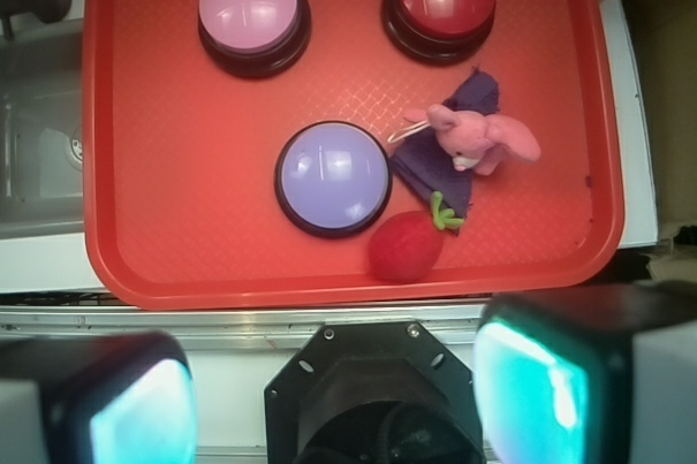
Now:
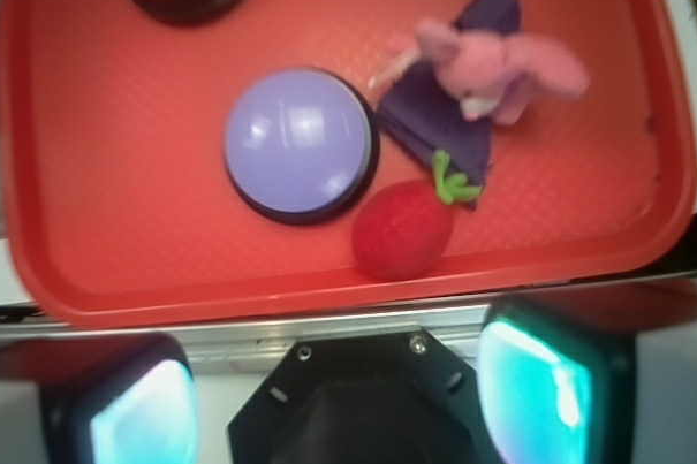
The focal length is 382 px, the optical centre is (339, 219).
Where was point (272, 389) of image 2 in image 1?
[301, 362]
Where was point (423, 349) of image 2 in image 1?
[417, 334]
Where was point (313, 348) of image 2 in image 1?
[335, 330]
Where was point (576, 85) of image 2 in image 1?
[533, 153]
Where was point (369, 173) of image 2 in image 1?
[384, 203]
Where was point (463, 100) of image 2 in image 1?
[455, 157]
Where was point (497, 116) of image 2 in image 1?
[477, 169]
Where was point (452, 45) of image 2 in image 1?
[451, 122]
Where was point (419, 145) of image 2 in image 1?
[421, 186]
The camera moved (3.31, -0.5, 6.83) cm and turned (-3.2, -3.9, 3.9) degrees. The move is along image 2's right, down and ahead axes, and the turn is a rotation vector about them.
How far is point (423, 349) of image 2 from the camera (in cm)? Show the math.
In image 1: (417, 334)
Lens distortion: small
Corrected for the turn = (417, 334) rotated by (3.2, 3.9, -3.9) degrees = (450, 306)
Parallax in y = 306 − 349 = -43 px
Pixels from centre = 306 − 219 = 87 px
Depth = (focal length × move down − pixels from centre × move ahead) ÷ parallax = (382 × (-0.5) − 87 × 6.83) ÷ (-43) = (-191 − 594.21) ÷ (-43) = -785.21 ÷ (-43) = 18.3 cm
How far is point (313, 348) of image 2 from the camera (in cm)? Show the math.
In image 1: (335, 330)
Lens distortion: small
Corrected for the turn = (335, 330) rotated by (3.2, 3.9, -3.9) degrees = (368, 307)
Parallax in x = 368 − 313 = 55 px
Pixels from centre = 368 − 339 = 29 px
Depth = (focal length × move right − pixels from centre × move ahead) ÷ parallax = (382 × 3.31 − 29 × 6.83) ÷ 55 = (1264.42 − 198.07) ÷ 55 = 1066.35 ÷ 55 = 19.4 cm
